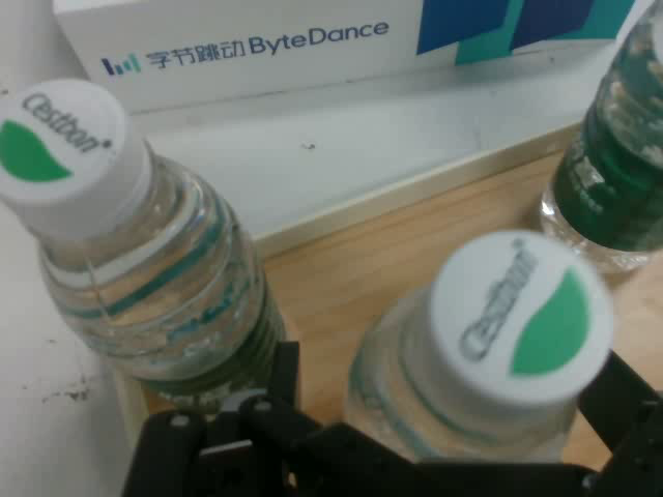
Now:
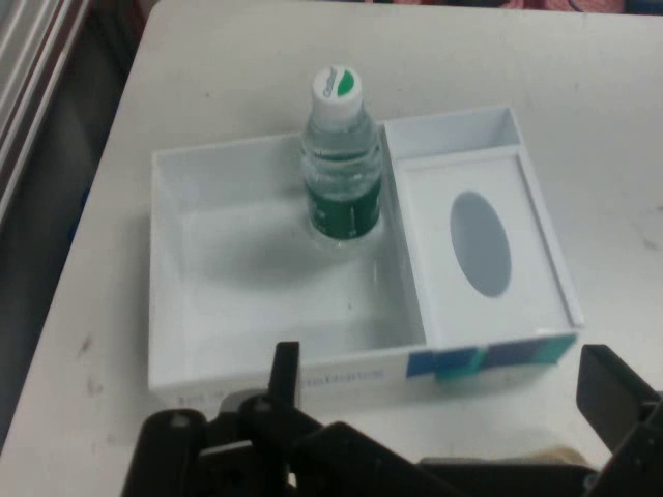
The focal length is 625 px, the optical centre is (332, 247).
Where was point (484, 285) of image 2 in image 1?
out of view
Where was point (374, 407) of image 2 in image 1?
[369, 101]
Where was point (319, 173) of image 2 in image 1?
out of view
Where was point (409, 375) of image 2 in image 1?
[417, 44]
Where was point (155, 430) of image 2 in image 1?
on the gripper
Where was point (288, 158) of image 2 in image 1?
out of view
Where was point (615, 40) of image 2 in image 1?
out of view
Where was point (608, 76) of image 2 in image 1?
out of view
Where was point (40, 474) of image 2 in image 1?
out of view
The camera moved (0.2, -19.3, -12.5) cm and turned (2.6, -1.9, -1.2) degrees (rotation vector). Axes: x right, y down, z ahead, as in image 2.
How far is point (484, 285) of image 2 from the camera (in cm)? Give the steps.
Same point in image 1: out of view, so can't triangulate
Depth by eye ≈ 45.4 cm
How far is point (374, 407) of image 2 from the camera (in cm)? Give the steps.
Same point in image 1: (369, 101)
Lens distortion: small
Without the rotation = (369, 101) rotated by (-2.6, 1.9, 1.2) degrees = (392, 131)
Parallax in y = 131 − 407 = -276 px
Pixels from centre = 131 − 247 = -116 px
Depth = (focal length × move down − pixels from centre × move ahead) ÷ parallax = (625 × (-19.3) − (-116) × (-12.5)) ÷ (-276) = (-12062.5 − 1450) ÷ (-276) = -13512.5 ÷ (-276) = 49.0 cm
